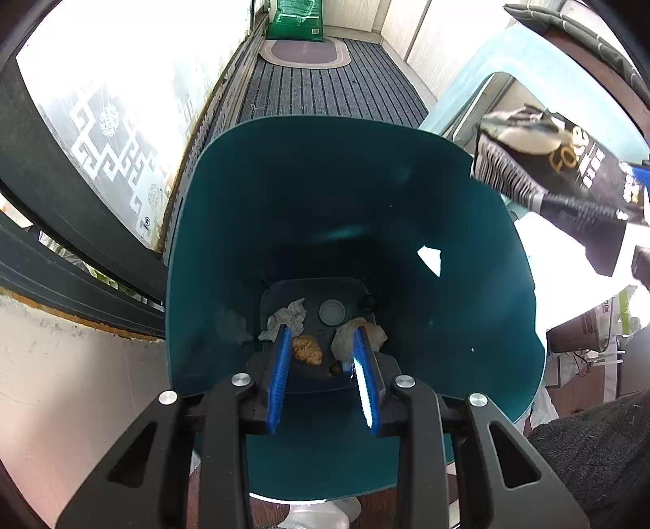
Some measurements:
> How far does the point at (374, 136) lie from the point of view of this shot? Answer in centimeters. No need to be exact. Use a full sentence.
Looking through the camera, the point at (374, 136) is about 17 cm away.
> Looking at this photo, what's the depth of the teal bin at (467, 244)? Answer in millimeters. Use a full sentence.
The teal bin at (467, 244) appears at a camera distance of 199 mm.
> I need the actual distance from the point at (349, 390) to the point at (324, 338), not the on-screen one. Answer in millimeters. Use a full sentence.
The vector from the point at (349, 390) to the point at (324, 338) has a length of 89 mm.
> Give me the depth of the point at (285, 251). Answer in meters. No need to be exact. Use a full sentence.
The point at (285, 251) lies at roughly 0.31 m from the camera.
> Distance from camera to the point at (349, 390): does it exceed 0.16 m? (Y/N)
Y
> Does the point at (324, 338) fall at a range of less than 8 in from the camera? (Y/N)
N
